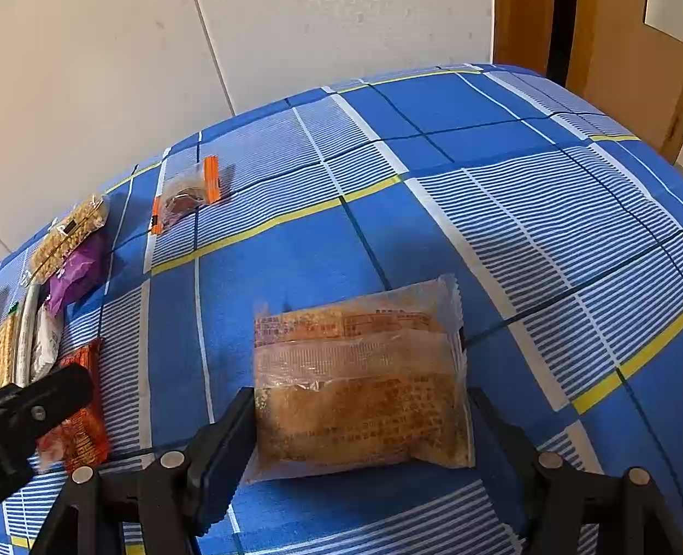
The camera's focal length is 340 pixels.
Operator: depth of the orange pastry pack seen at (x=362, y=384)
(Unit: inches) Just the number.
Robot: 4.0
Operator: Quick one: depth of the surface at (x=539, y=41)? (Unit: inches) Just the number.
Robot: 14.1
Operator: nearer the camera? the surface at (x=332, y=30) or the surface at (x=189, y=214)
Robot: surface at (x=189, y=214)
Operator: The orange pastry pack seen at (x=362, y=384) and the surface at (x=270, y=121): distance? (Unit: inches) Just the number.
Robot: 10.3
Operator: Where along the depth axis is the surface at (x=502, y=477), counting from the camera? (Unit: inches) Just the number.
Robot: 2.6
Operator: For this image, is the camera closer to the surface at (x=518, y=65) or not, when compared with the surface at (x=270, y=121)? Reply YES or NO.
Robot: NO
Operator: Tell me how far it is between the surface at (x=332, y=30) and the surface at (x=189, y=214). (Unit: inches) Just the number.
Robot: 10.4
